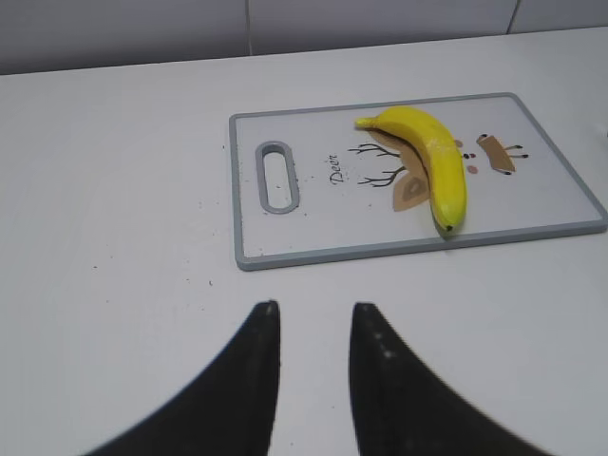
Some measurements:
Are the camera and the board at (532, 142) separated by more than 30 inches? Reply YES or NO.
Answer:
NO
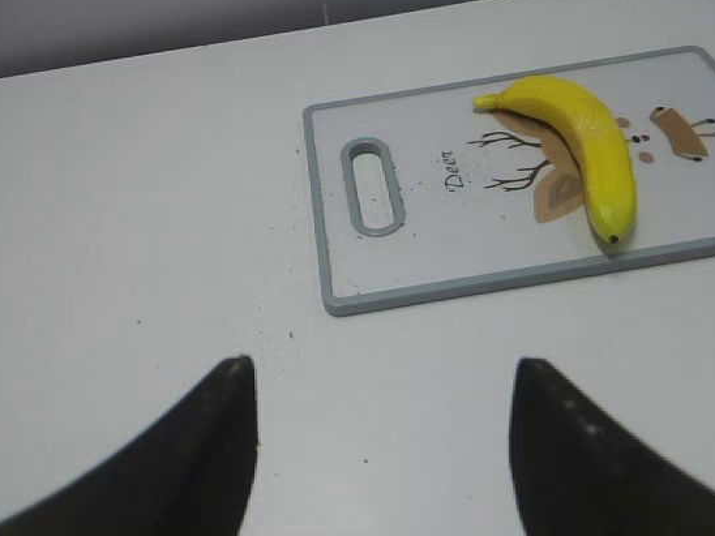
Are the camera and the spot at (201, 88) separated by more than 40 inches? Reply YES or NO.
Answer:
NO
